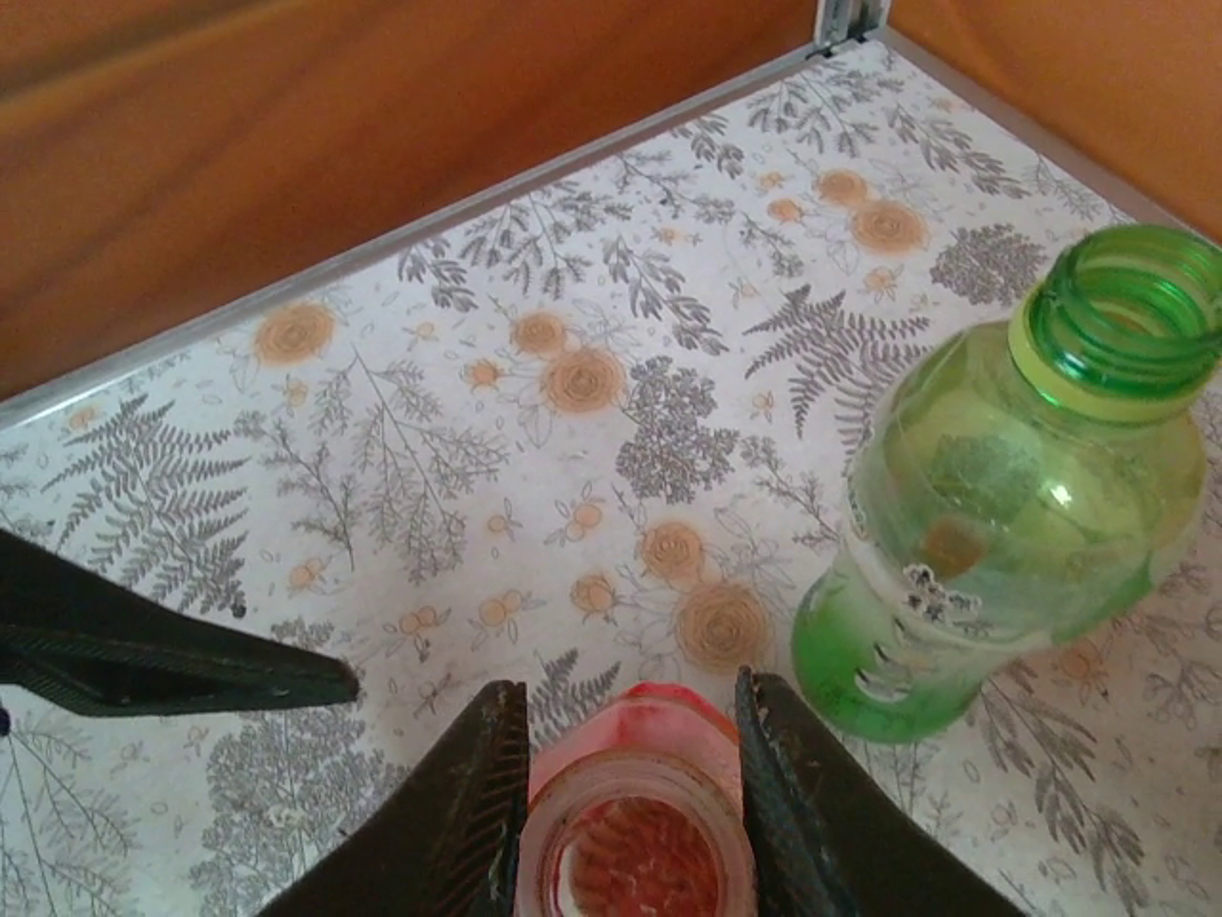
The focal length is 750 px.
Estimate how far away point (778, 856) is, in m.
0.07
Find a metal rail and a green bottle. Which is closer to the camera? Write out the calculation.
Metal rail: at (573, 163), depth ≈ 47.5 cm
Green bottle: at (1012, 499), depth ≈ 13.6 cm
Compare the depths: 13.6 < 47.5
Answer: green bottle
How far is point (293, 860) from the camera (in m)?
0.28
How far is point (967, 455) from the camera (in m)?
0.14
